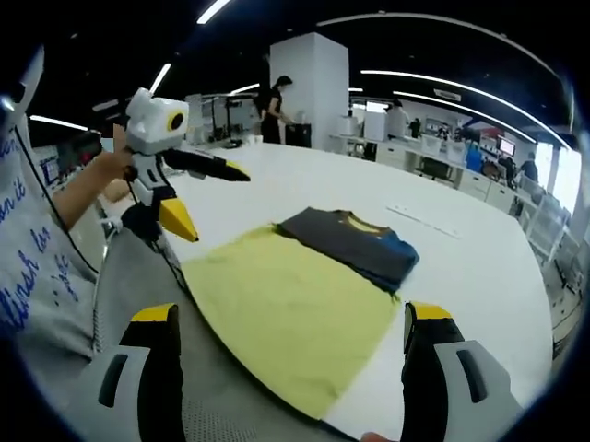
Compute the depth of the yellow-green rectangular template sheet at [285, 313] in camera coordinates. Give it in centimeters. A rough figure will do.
28 cm
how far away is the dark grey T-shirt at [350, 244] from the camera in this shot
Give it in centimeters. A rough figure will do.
42 cm
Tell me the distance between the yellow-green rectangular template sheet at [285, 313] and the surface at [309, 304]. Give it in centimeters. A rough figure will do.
4 cm
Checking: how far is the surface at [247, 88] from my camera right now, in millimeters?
4837 mm
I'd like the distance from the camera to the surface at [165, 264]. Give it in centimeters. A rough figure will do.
36 cm
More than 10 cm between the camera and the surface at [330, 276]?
yep
